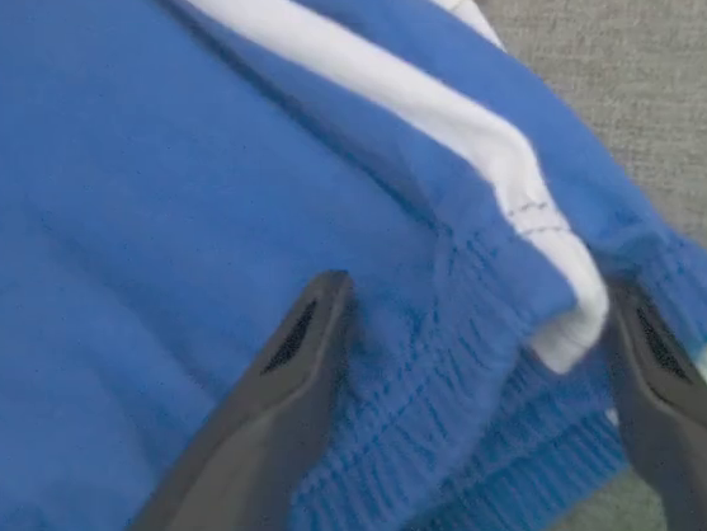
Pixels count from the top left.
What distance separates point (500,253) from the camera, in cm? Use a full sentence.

The depth of point (500,253) is 8.8 centimeters.

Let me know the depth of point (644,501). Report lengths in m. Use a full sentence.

The estimated depth of point (644,501) from the camera is 0.094 meters.

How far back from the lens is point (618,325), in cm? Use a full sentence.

Point (618,325) lies at roughly 8.5 centimeters from the camera.

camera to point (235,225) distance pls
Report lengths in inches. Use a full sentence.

Along the camera's viewing axis, point (235,225) is 5.0 inches out.

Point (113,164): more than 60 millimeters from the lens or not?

yes

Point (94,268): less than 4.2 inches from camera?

no

